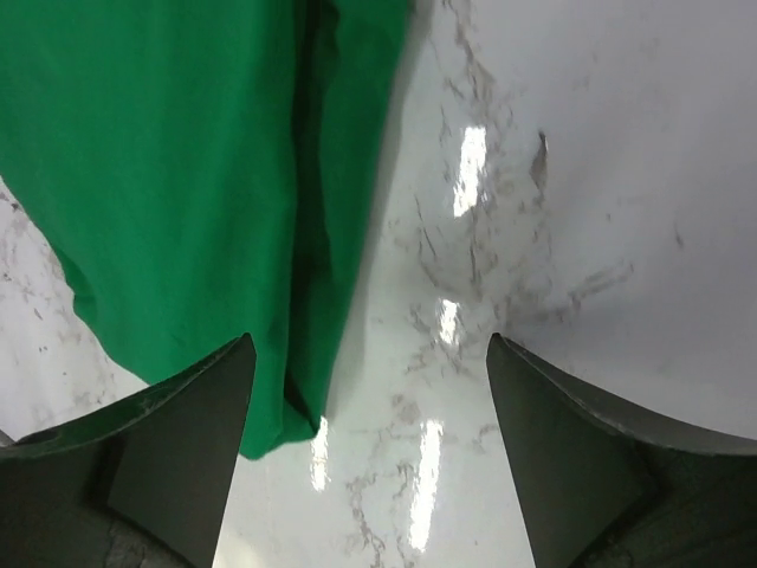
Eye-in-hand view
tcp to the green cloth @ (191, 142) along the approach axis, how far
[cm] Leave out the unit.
4.2

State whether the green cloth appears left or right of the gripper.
left

